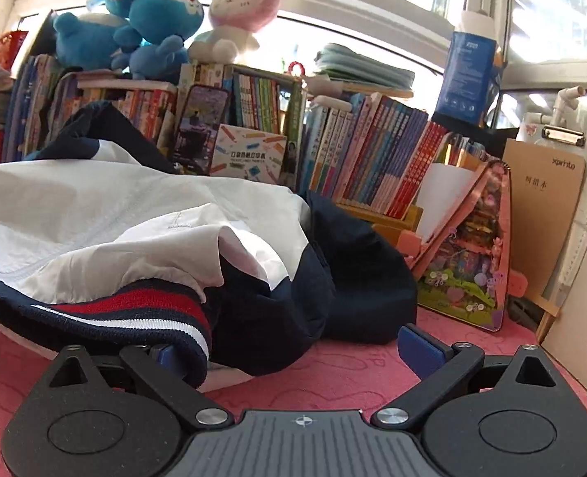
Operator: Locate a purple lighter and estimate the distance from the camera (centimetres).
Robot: I don't see a purple lighter.
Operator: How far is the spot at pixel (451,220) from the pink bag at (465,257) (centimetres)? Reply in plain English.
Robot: I'd say 6.3 centimeters.
